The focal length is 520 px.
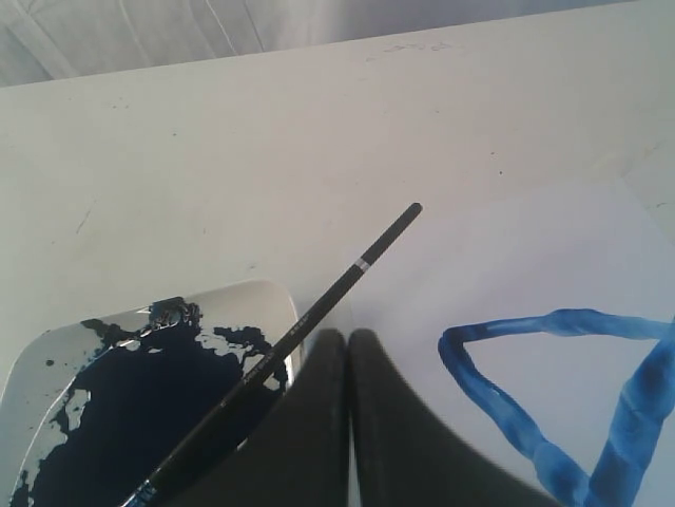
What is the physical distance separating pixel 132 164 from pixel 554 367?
0.474 metres

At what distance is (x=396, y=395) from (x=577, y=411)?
0.821 ft

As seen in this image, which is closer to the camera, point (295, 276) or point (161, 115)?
point (295, 276)

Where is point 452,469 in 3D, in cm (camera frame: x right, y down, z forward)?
(1.5, 3.0, 6.6)

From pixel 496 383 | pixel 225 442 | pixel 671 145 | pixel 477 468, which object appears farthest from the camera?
pixel 671 145

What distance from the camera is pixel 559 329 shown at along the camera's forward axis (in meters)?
0.323

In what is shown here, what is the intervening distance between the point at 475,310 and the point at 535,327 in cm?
3.9

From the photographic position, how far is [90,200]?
0.563 metres

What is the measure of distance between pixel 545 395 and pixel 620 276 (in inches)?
3.70

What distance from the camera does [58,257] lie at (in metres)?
0.518

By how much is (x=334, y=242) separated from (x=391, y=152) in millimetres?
105

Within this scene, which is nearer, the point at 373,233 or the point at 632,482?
the point at 632,482

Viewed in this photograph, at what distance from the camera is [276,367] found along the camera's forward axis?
0.352 meters

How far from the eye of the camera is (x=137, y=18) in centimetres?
78.0

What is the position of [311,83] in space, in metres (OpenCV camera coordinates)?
(-0.027, -0.162, 0.575)

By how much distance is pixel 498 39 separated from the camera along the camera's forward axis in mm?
521

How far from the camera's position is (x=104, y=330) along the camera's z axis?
41.5 cm

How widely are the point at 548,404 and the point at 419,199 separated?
0.185 meters

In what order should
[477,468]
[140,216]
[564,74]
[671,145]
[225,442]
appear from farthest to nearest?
1. [140,216]
2. [564,74]
3. [671,145]
4. [225,442]
5. [477,468]

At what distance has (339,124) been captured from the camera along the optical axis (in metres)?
0.517

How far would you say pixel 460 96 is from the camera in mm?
486

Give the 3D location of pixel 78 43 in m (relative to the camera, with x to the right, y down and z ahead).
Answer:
(-0.420, -0.306, 0.857)

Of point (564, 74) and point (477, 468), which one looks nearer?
point (477, 468)
